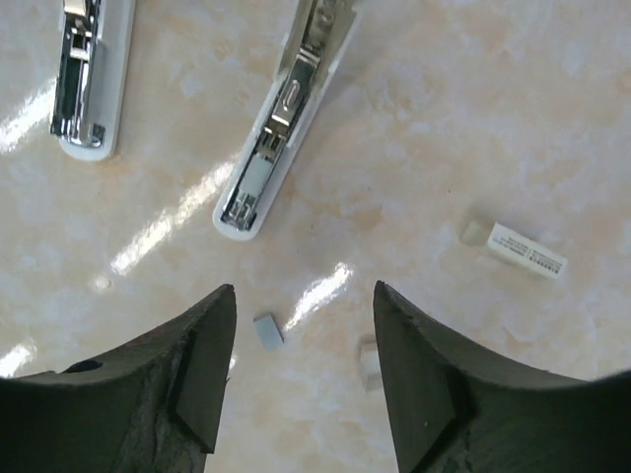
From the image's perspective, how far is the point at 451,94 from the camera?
243mm

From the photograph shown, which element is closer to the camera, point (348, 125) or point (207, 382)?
point (207, 382)

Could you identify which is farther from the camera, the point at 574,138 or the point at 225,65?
the point at 574,138

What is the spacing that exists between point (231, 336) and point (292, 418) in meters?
0.15

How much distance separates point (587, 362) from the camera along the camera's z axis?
0.916ft

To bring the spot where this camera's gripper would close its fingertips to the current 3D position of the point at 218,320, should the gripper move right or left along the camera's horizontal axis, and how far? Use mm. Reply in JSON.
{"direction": "left", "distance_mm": 26}

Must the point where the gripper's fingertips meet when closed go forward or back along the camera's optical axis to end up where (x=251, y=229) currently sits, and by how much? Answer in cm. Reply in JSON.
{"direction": "forward", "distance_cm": 8.8}

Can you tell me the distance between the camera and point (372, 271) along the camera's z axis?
0.836 ft

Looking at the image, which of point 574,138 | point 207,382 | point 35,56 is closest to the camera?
point 207,382

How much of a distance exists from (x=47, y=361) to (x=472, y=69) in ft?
1.07

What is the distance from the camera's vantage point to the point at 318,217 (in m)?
0.25

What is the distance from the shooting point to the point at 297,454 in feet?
0.88

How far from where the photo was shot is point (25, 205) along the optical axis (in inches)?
9.03

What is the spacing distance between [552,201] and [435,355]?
0.23 m

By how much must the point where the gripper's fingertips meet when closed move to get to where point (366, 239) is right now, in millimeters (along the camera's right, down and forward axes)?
(37, -20, 103)

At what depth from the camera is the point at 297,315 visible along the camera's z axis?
255 mm

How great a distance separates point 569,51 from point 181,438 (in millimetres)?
301

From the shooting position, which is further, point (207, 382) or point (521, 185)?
point (521, 185)

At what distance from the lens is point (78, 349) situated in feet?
0.80

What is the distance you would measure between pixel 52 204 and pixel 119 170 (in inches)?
1.78

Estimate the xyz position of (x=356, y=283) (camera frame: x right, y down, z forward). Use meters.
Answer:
(0.027, 0.029, 0.255)

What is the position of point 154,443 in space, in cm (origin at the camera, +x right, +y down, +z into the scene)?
(-2.9, 3.7, 7.0)

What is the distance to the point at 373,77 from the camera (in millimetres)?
237

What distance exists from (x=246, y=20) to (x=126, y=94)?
0.274ft

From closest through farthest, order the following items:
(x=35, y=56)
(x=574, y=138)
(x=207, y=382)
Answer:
(x=207, y=382) → (x=35, y=56) → (x=574, y=138)

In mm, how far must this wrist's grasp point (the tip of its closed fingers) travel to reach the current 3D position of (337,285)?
107

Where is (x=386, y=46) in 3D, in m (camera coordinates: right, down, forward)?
(0.044, -0.119, 0.236)
